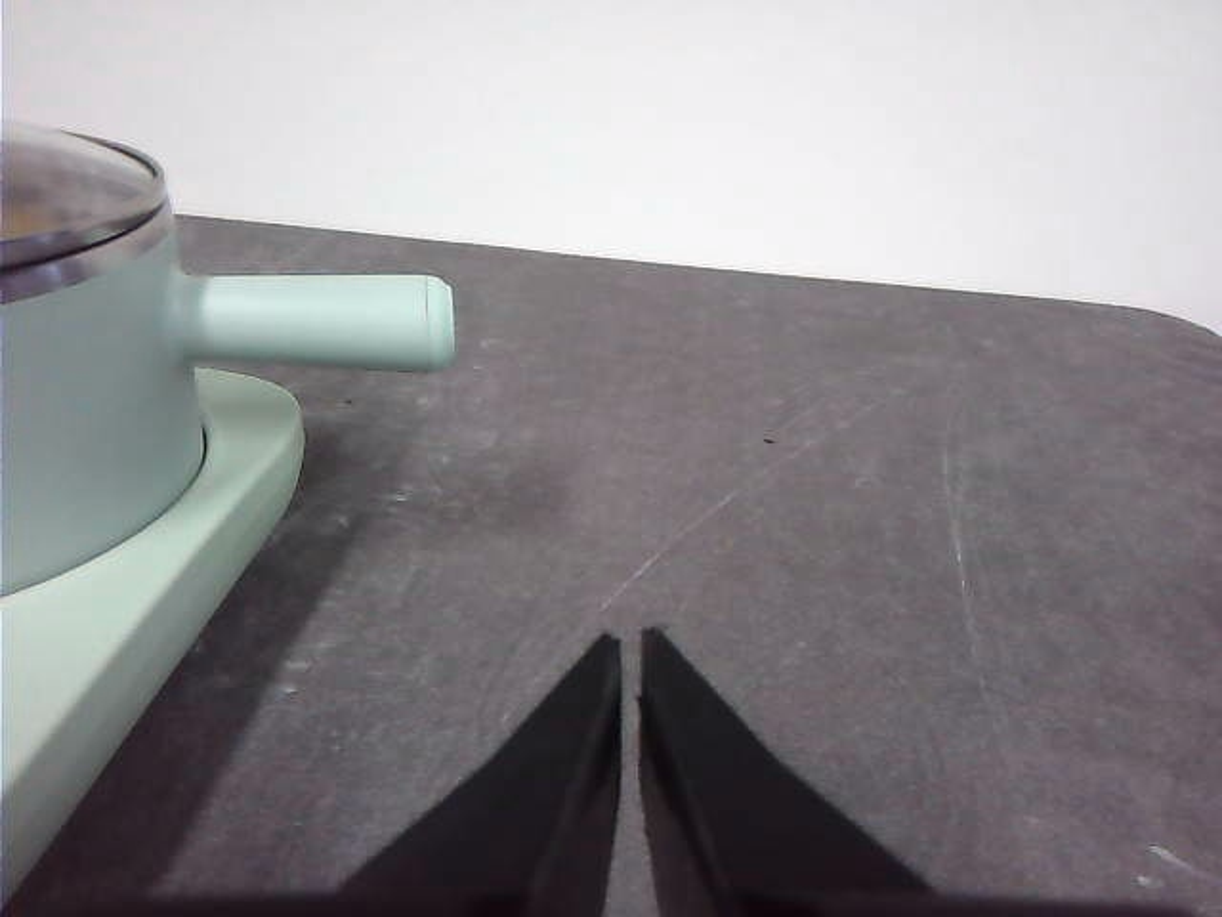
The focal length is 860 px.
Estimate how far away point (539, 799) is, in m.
0.079
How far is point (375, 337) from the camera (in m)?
0.269
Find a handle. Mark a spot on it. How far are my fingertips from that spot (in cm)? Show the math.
Where the fingertips would meet: pixel (633, 662), depth ≈ 12.3 cm
Handle: pixel (371, 319), depth ≈ 26.8 cm
Forward = object depth − fingertip depth = 26.8 − 12.3 = 14.5 cm
Right of the fingertips ≈ -8.0 cm
Down from the fingertips ≈ -7.2 cm
Distance = √(forward² + right² + down²) = √(14.5² + (-8.0)² + (-7.2)²) = 18.1 cm
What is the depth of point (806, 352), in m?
0.587
